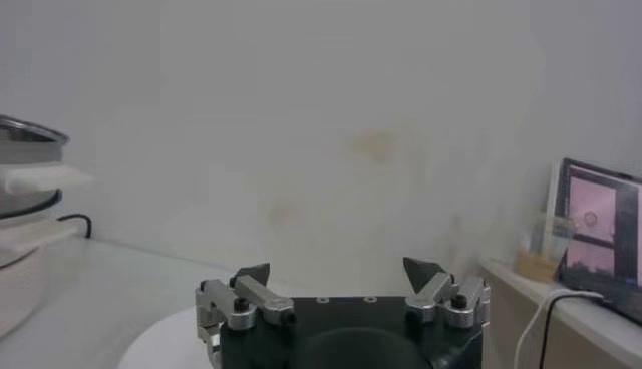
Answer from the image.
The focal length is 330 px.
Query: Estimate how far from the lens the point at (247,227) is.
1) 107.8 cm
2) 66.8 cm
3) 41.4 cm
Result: 2) 66.8 cm
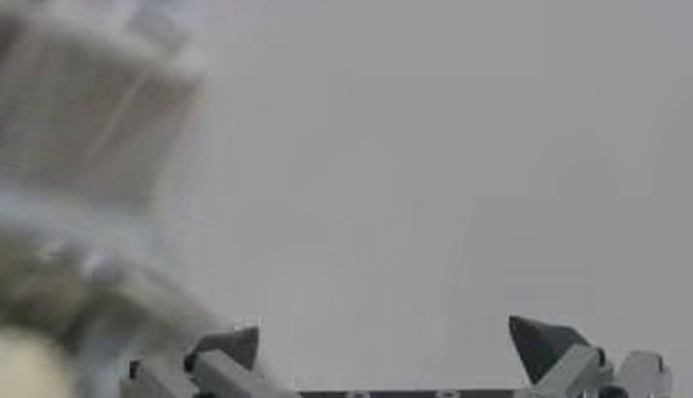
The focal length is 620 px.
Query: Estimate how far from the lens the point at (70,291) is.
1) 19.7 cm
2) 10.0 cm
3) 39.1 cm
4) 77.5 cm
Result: 3) 39.1 cm
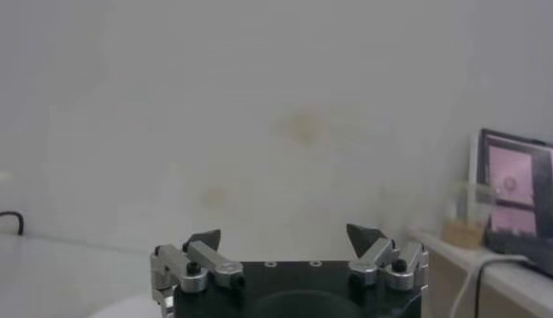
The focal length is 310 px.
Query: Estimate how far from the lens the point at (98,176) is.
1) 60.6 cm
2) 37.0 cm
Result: 1) 60.6 cm
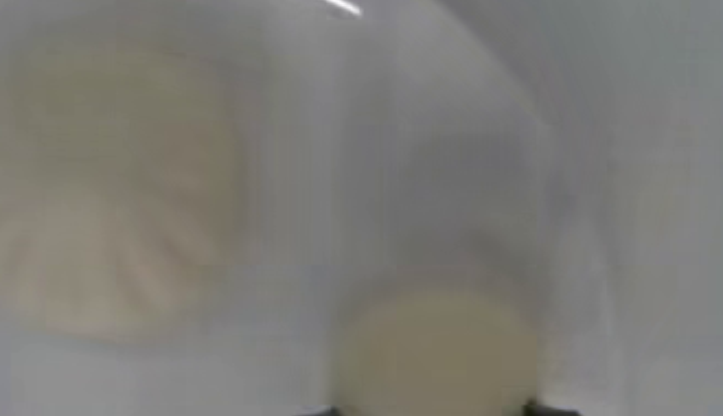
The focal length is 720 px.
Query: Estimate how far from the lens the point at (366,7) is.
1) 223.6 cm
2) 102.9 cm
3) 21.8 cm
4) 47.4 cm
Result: 3) 21.8 cm
